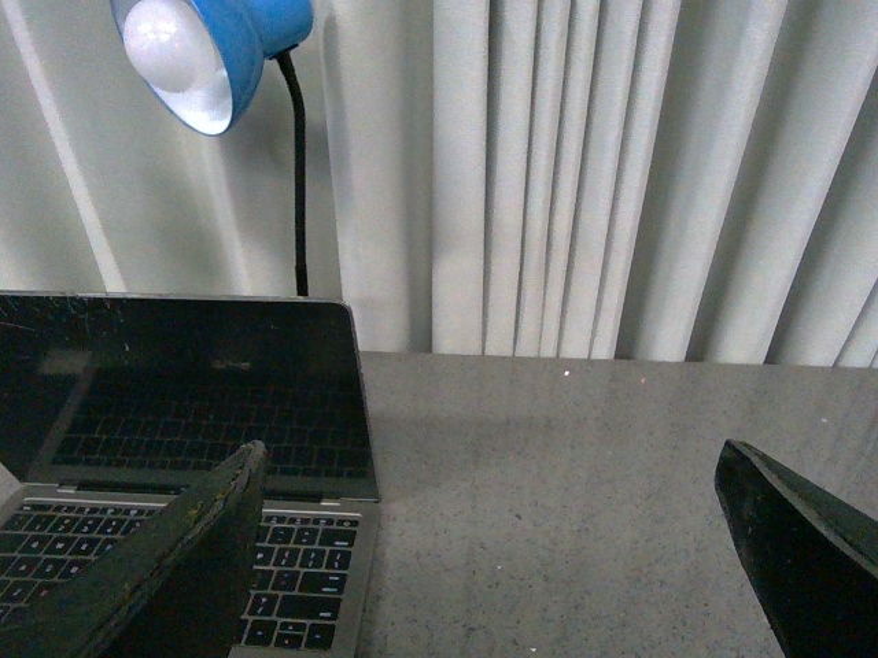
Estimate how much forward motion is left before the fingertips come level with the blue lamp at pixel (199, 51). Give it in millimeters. 319
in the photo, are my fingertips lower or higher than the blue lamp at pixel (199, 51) lower
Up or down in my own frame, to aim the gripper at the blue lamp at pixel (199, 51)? up
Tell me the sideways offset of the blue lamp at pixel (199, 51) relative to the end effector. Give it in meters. left: 0.165
